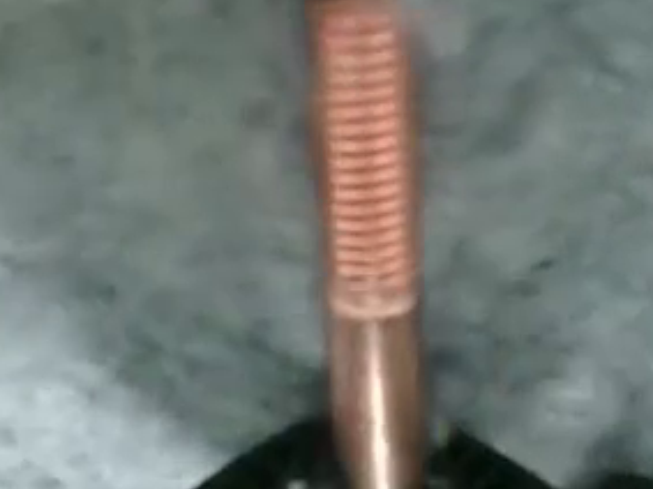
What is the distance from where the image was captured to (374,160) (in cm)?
10.7

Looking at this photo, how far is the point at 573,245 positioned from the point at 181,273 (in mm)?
44

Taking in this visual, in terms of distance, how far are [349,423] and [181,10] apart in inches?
1.81

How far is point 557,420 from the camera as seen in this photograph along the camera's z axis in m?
0.128

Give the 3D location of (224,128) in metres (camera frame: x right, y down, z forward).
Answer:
(-0.010, -0.012, 0.110)

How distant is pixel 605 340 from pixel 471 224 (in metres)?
0.023

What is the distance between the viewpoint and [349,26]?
10.2cm

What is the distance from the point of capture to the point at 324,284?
0.117m

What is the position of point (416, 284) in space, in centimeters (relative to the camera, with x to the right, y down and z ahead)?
(1.0, 0.4, 11.5)

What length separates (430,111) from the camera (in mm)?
108

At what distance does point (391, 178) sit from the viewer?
4.25 inches

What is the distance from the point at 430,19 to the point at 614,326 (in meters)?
0.043

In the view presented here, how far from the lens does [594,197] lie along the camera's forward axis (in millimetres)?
111

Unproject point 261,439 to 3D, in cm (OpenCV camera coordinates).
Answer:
(-0.8, 2.5, 13.3)

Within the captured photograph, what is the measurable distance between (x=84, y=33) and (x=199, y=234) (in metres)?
0.025

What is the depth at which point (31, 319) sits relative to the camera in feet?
0.398

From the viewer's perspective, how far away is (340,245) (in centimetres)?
11.2

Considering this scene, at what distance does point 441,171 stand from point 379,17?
0.018 m
